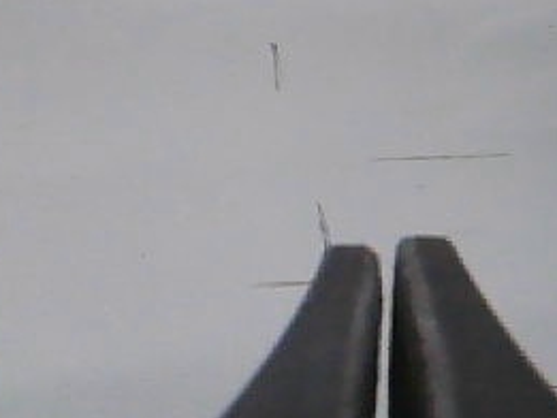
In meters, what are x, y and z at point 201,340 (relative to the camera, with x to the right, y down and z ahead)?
(-0.109, 0.189, 1.621)

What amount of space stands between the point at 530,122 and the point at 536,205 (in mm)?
347

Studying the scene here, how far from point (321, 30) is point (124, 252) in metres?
1.071

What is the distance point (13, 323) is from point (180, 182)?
0.458 meters

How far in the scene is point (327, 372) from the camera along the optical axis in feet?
0.295

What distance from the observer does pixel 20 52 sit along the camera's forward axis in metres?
2.538

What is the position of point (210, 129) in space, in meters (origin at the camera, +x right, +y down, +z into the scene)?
(-0.140, -0.165, 2.207)

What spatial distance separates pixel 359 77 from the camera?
242.5cm

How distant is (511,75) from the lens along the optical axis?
2.441 meters

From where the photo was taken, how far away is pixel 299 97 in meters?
2.332

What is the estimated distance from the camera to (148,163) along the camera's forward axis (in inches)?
81.85

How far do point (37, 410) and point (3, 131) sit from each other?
0.847 metres

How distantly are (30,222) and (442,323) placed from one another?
6.068ft

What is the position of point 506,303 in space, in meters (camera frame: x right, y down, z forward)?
(0.361, 0.150, 1.683)

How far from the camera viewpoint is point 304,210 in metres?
1.926

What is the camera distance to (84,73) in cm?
244.2

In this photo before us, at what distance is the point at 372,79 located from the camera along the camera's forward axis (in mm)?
2414

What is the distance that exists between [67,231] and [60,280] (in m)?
0.142
